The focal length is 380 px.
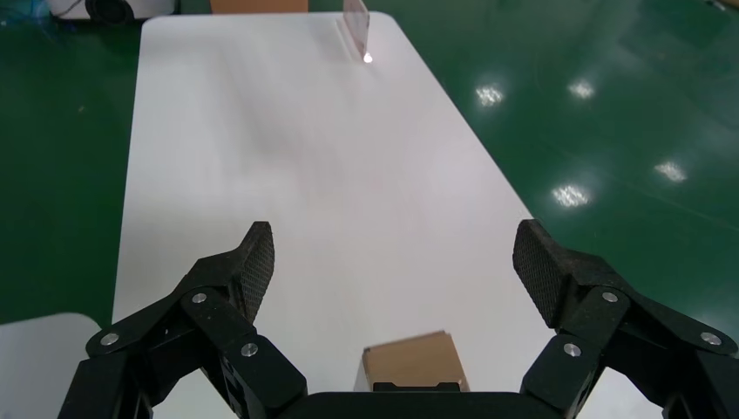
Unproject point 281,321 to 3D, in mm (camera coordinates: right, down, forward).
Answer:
(-107, 126, 445)

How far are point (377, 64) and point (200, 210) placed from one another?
1.489ft

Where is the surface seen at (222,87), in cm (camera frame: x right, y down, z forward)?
(-27.1, -22.8, 68.6)

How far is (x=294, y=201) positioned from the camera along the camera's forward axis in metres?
0.556

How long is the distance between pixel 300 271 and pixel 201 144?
0.282 m

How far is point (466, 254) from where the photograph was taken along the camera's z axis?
52.5 cm

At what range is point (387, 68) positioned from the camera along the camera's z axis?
29.86 inches

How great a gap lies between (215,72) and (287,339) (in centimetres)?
53.4

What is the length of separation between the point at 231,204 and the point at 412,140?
30.7 cm

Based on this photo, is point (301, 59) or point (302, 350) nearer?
point (302, 350)

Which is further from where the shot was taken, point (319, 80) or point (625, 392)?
point (319, 80)

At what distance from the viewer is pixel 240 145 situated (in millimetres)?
608

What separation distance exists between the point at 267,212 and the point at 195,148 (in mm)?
176

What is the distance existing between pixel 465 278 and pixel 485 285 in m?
0.027

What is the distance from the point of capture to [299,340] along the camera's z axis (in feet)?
1.421

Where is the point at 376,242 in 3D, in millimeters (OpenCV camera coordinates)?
(5, 39, 523)

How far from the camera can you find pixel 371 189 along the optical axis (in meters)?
0.580

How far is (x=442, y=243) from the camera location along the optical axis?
53.3 cm

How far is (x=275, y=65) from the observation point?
0.737 m

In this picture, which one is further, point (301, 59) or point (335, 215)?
point (301, 59)

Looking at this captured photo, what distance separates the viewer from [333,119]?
65.8 centimetres
